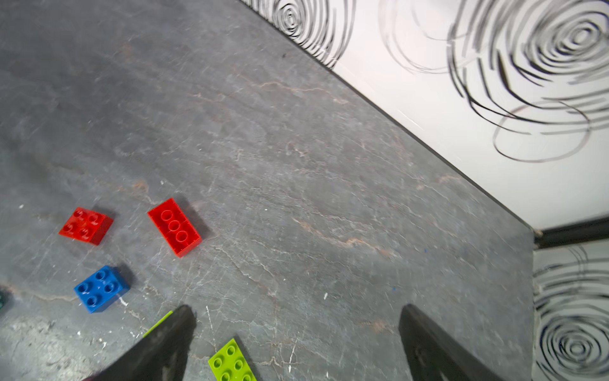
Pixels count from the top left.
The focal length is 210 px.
(1) Depth to the blue brick seen at column 100, row 290, please. Use a full sentence.
Solution: The distance between the camera and the blue brick seen at column 100, row 290 comes out to 223 mm.
(2) What's the overall length of the red lego brick seen at column 178, row 232? Use a full sentence.
Solution: The longest visible dimension of the red lego brick seen at column 178, row 232 is 68 mm.
(3) what's the real distance the blue brick seen at column 100, row 290 to the red lego brick seen at column 178, row 232
Use a full sentence.
Solution: The straight-line distance between the blue brick seen at column 100, row 290 and the red lego brick seen at column 178, row 232 is 88 mm.
